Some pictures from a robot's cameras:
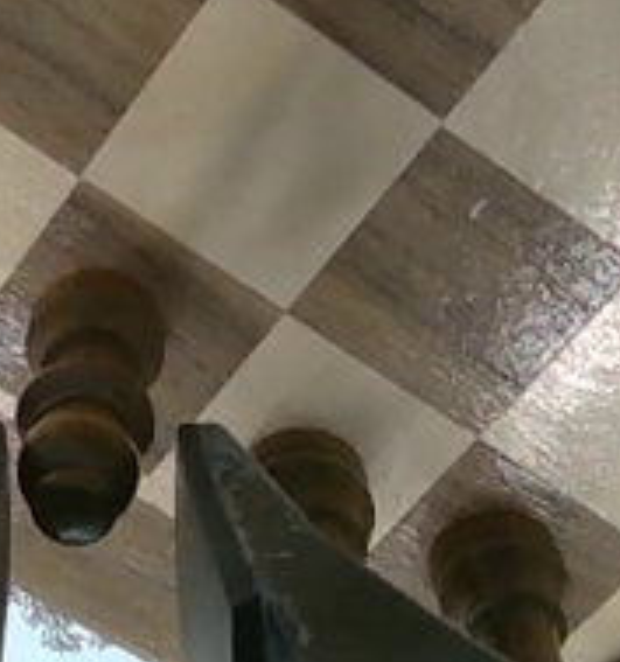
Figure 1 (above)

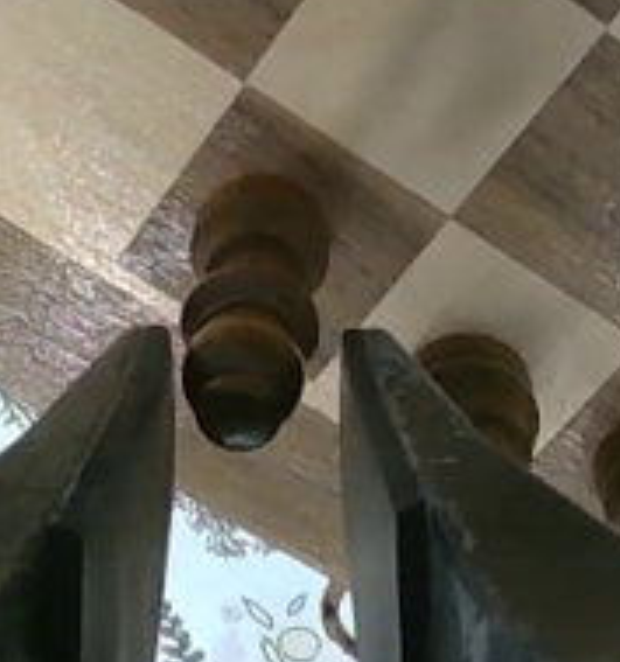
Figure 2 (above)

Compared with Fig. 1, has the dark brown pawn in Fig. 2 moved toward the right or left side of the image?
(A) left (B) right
B
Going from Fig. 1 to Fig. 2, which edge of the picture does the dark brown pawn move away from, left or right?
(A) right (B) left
B
